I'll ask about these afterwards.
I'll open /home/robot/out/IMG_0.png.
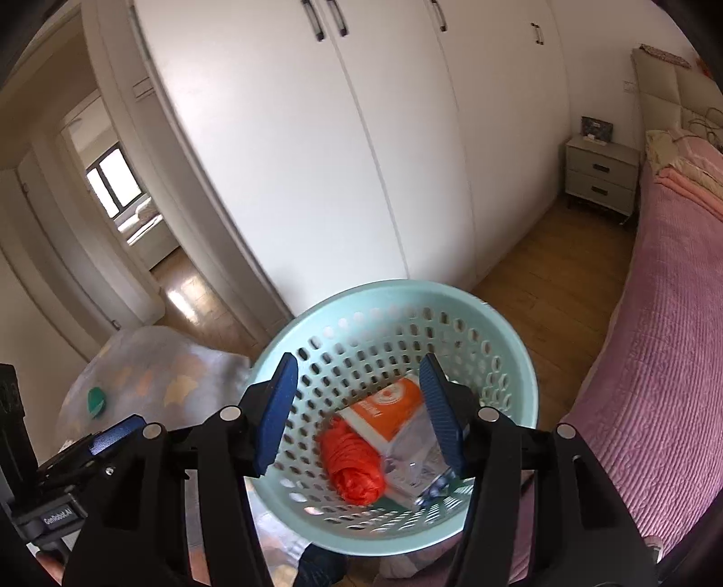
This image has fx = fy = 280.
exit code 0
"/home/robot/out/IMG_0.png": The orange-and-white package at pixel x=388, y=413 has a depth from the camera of 336 mm.
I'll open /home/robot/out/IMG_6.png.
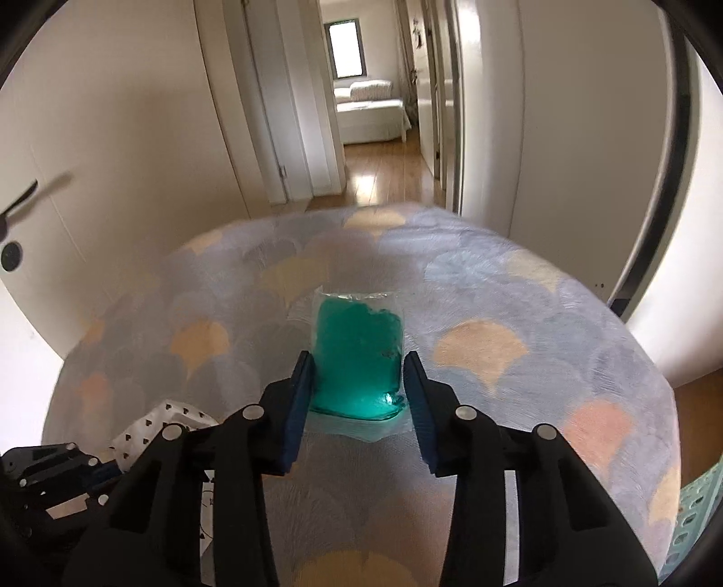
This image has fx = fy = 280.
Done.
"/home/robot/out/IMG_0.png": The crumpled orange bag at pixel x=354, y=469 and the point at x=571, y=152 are 1819 mm apart.
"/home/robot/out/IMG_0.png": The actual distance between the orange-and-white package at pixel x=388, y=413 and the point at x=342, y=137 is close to 534 mm.
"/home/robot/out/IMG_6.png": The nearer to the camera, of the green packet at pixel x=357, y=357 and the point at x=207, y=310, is the green packet at pixel x=357, y=357.
